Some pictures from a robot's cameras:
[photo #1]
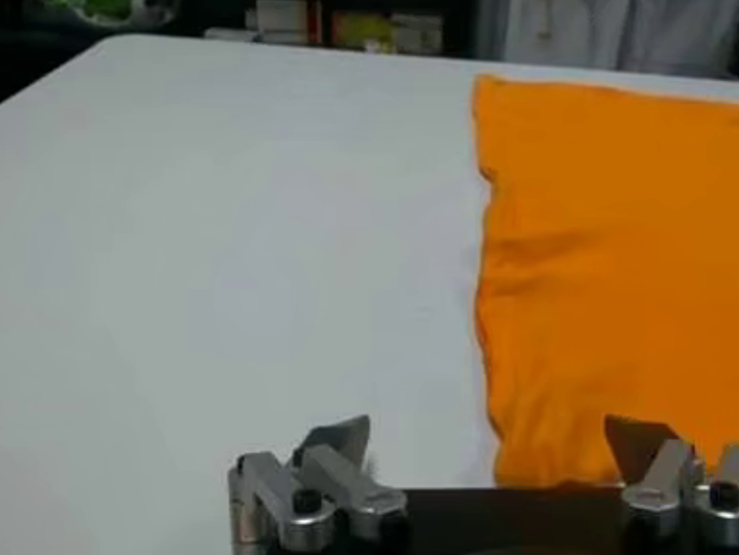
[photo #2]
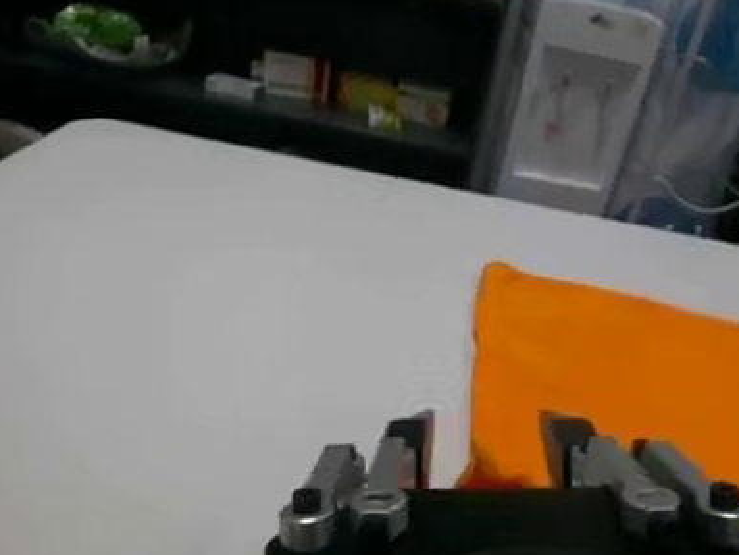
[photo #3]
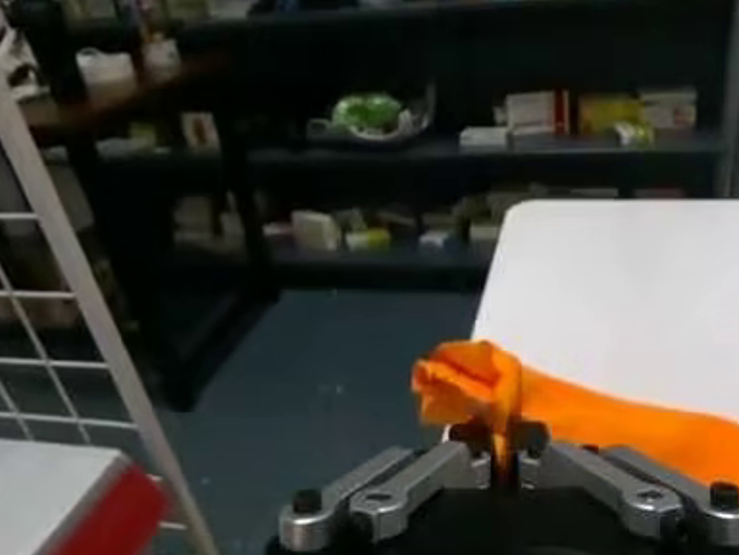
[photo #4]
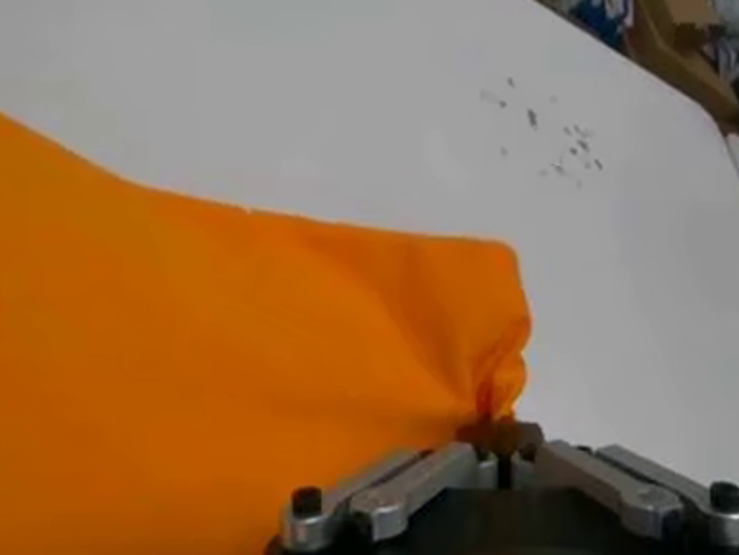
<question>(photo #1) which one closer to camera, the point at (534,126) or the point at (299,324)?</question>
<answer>The point at (299,324) sits closer.</answer>
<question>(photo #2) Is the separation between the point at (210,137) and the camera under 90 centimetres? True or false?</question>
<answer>false</answer>
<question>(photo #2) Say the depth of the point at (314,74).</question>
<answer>About 178.9 centimetres from the camera.</answer>
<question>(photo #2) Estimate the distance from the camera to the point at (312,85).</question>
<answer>The depth is 179.9 centimetres.</answer>
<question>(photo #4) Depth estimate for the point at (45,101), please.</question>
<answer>About 24.7 centimetres from the camera.</answer>
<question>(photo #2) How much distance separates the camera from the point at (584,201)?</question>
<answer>Roughly 159.6 centimetres.</answer>
